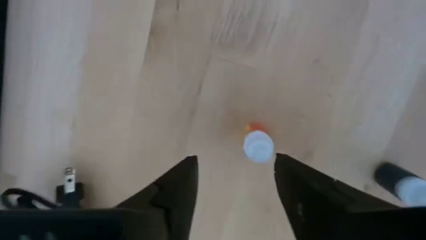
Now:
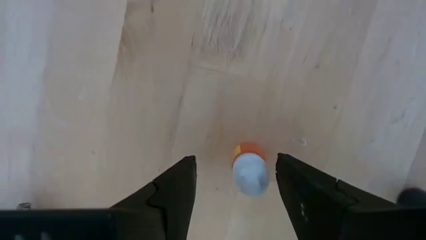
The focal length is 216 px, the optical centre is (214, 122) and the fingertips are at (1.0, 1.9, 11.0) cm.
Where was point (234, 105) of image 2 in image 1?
[246, 91]
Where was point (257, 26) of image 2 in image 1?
[267, 24]
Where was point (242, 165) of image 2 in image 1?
[251, 140]
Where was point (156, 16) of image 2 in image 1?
[181, 13]
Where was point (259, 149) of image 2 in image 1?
[266, 127]
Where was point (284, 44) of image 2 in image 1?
[290, 41]
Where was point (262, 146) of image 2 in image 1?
[268, 125]
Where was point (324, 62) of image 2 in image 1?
[322, 58]
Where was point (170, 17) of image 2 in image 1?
[193, 14]
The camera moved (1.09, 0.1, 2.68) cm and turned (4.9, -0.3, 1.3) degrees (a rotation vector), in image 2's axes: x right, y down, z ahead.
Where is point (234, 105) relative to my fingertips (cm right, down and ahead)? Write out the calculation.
Match in image 1: (246, 91)
Lens distortion: small
Corrected for the turn = (246, 91) rotated by (-4.9, 0.3, -1.3) degrees = (246, 109)
Shift in x = 246 - 234 = 12 px
Pixels from centre = 246 - 214 = 32 px
Depth = (focal length × move right - pixels from centre × move ahead) / shift = (216 × 1.09 - 32 × 2.68) / 12 = (235.44 - 85.76) / 12 = 149.68 / 12 = 12.5 cm
Right of the camera = (x - centre x) × depth / focal length = (234 - 214) × 12.5 / 216 = 1.2 cm
Down from the camera = (y - centre y) × depth / focal length = (105 - 122) × 12.5 / 216 = -1.0 cm
Offset = (right, down, depth) - fingertips = (1.2, -1.0, 12.5) - (1.0, 1.9, 11.0) = (0.2, -2.9, 1.5) cm
If I closed now, would that point be between the fingertips? no
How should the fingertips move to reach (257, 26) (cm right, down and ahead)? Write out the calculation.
Match in image 1: (267, 24)
Lens distortion: small
Corrected for the turn = (267, 24) rotated by (-4.9, 0.3, -1.3) degrees = (264, 44)
Shift in y = 44 - 26 = 18 px
Pixels from centre = 44 - 122 = -78 px
Depth = (focal length × move down - pixels from centre × move ahead) / shift = (216 × 0.1 - (-78) × 2.68) / 18 = (21.6 - (-209.04)) / 18 = 230.64 / 18 = 12.8 cm
Right of the camera = (x - centre x) × depth / focal length = (257 - 214) × 12.8 / 216 = 2.5 cm
Down from the camera = (y - centre y) × depth / focal length = (26 - 122) × 12.8 / 216 = -5.7 cm
Offset = (right, down, depth) - fingertips = (2.5, -5.7, 12.8) - (1.0, 1.9, 11.0) = (1.5, -7.6, 1.8) cm
If I closed now, would that point be between the fingertips? no
